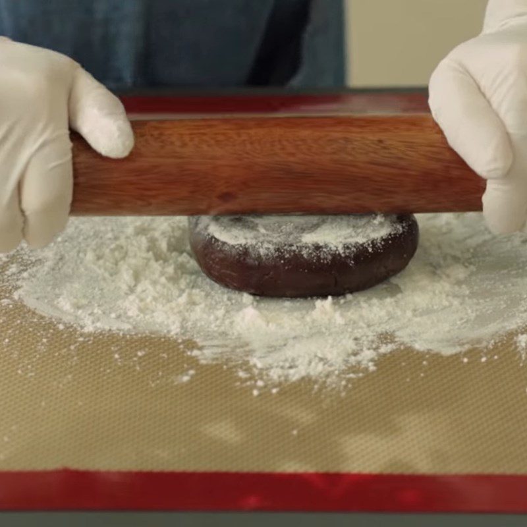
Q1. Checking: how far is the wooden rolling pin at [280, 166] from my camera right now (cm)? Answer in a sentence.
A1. That's 68.3 centimeters.

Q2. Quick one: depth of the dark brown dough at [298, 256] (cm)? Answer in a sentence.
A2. The depth is 69.8 centimeters.

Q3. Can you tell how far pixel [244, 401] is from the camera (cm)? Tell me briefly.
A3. Somewhere near 63.0 centimeters.

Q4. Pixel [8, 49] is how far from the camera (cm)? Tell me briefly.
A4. Approximately 70.5 centimeters.

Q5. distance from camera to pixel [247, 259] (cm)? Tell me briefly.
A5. About 70.1 centimeters.

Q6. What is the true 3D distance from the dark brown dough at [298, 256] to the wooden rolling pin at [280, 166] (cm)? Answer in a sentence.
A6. The distance is about 5.1 centimeters.

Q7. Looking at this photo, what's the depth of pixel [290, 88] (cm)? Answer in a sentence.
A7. It's about 94.3 centimeters away.

